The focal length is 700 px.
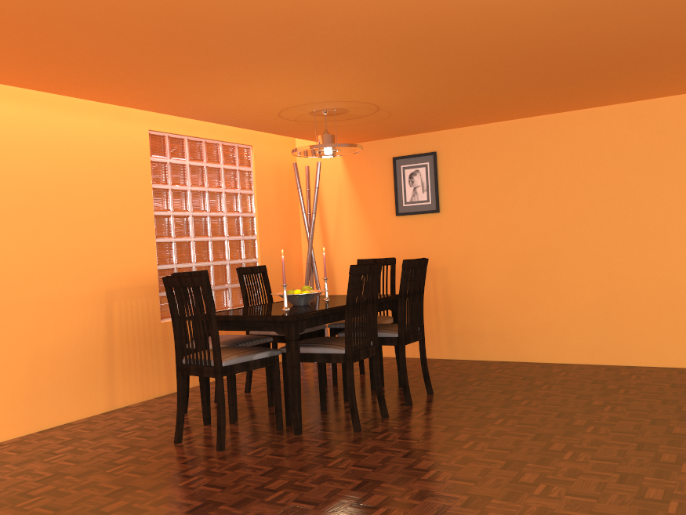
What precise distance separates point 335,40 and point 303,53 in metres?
0.21

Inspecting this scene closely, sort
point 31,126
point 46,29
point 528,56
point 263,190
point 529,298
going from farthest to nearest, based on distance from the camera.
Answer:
point 263,190 → point 529,298 → point 31,126 → point 528,56 → point 46,29

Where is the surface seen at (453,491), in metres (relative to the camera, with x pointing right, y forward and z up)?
(0.39, 2.47, -0.83)

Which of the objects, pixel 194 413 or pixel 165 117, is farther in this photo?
pixel 165 117

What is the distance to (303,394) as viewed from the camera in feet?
13.9

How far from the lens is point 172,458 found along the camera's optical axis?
3034mm

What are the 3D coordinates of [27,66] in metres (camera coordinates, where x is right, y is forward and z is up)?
(-1.31, 2.87, 0.79)

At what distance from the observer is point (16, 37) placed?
2.50 m

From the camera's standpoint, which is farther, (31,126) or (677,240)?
(677,240)

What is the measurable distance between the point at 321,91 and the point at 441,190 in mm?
1814

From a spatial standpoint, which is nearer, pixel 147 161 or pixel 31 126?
pixel 31 126

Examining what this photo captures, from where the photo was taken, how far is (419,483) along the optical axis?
2564 millimetres

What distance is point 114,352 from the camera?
4.13m

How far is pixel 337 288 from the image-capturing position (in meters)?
5.73

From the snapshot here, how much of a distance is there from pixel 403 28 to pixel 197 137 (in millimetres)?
2491

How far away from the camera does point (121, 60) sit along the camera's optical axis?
288 cm

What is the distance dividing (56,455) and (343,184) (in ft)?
10.5

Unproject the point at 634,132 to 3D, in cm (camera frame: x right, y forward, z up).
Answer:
(188, 454, 80)

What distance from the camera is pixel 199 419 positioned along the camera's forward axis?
12.3ft

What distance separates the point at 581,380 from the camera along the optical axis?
4.23 metres

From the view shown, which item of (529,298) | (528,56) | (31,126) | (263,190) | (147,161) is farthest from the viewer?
(263,190)

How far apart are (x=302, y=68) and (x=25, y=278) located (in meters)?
1.84

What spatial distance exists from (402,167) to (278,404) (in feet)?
8.32
